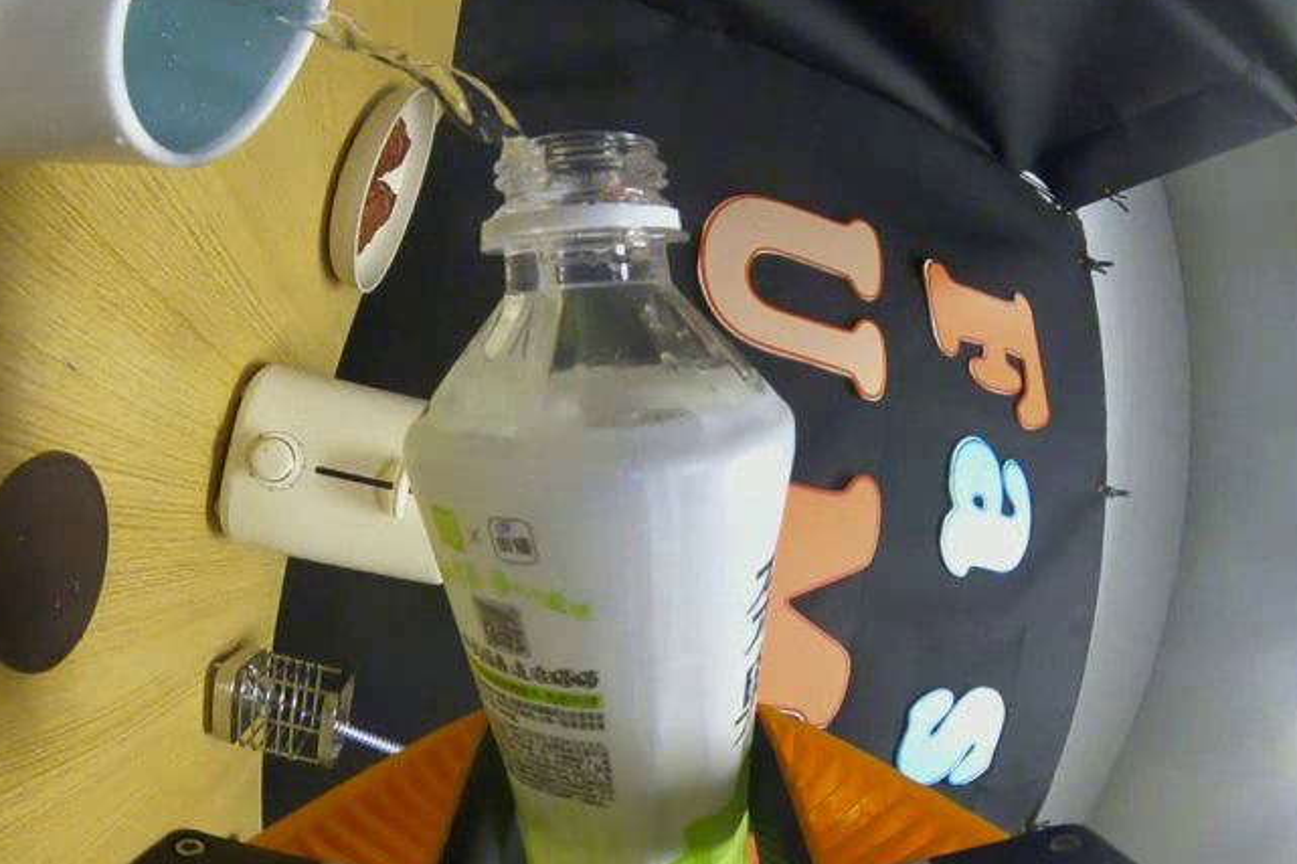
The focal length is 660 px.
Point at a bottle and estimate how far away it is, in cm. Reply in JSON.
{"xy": [601, 438], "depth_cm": 7.8}
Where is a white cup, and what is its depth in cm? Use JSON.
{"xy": [152, 49], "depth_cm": 8.2}
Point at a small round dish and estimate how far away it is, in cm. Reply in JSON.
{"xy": [367, 191], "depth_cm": 36.1}
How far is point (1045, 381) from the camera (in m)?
1.07
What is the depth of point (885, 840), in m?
0.08
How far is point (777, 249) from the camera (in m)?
0.84
